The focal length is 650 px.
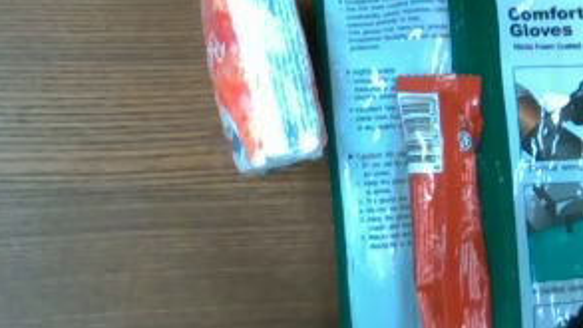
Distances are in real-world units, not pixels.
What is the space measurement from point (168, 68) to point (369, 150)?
8.6 cm

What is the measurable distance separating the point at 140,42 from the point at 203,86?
0.102 feet

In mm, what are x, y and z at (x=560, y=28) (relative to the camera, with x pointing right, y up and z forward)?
(109, 56, 270)

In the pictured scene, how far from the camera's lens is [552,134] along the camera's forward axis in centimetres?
26.8

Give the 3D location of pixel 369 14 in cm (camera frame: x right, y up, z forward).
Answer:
(3.1, 6.0, 26.1)

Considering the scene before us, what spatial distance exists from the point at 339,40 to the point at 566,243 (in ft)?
0.40

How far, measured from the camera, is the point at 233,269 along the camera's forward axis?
259 millimetres

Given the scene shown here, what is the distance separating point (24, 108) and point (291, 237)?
117 mm

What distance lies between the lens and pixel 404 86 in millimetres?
258

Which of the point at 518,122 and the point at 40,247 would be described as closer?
the point at 40,247

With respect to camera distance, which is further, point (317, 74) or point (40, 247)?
point (317, 74)

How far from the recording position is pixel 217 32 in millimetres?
214

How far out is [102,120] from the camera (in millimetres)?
249

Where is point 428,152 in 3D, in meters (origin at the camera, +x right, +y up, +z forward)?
(0.052, 0.005, 0.253)

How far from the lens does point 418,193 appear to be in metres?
0.25

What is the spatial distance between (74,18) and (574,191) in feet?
0.69

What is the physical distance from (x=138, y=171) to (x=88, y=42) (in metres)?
0.06

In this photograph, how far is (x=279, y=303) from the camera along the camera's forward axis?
0.860 ft

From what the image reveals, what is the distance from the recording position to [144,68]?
0.25m

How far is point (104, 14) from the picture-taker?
25.0cm
